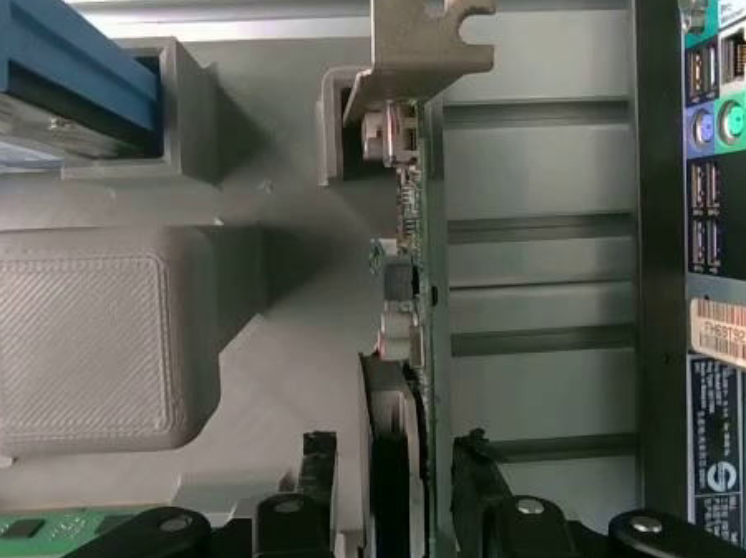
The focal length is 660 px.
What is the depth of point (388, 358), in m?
0.16
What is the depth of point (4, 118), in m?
0.12
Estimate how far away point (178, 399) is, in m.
0.08
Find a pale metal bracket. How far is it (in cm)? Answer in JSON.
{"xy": [423, 35], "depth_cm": 9.9}
